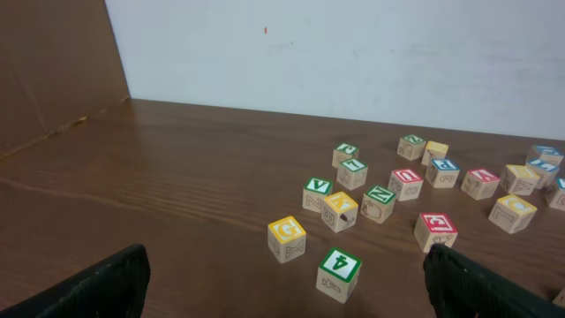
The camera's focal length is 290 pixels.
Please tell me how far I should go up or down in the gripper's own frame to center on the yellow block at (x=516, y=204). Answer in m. down: 0.120 meters
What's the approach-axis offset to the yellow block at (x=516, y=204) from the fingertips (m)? approximately 0.203 meters
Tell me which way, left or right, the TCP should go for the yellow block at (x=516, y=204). right
